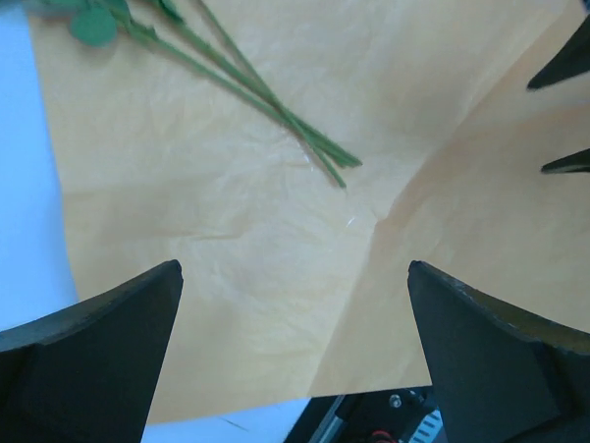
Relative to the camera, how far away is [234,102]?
0.381 m

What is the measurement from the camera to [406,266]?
1.409 ft

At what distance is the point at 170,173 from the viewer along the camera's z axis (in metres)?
0.379

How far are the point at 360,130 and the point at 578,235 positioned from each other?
304mm

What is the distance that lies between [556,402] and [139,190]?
0.373m

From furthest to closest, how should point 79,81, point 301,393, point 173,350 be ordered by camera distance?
point 301,393
point 173,350
point 79,81

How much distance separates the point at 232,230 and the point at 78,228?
14.7cm

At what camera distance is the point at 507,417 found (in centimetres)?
7.8

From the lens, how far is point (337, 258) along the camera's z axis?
1.369ft

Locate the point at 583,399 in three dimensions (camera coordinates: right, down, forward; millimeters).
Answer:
(44, 27, 58)

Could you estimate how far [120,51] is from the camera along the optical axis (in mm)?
359

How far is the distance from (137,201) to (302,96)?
195 mm

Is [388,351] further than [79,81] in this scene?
Yes

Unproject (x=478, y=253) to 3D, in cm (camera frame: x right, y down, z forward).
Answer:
(21.2, 3.7, 44.1)

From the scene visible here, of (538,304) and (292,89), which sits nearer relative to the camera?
(292,89)

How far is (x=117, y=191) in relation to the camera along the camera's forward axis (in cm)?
37.3

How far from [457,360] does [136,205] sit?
0.343m

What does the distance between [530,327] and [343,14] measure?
38.7 cm

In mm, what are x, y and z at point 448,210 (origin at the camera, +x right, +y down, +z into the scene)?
(172, -12, 430)

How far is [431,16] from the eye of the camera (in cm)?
40.6

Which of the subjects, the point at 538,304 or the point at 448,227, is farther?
the point at 538,304

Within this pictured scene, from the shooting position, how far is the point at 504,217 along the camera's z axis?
441mm

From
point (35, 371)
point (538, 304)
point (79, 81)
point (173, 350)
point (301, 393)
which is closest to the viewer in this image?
point (35, 371)
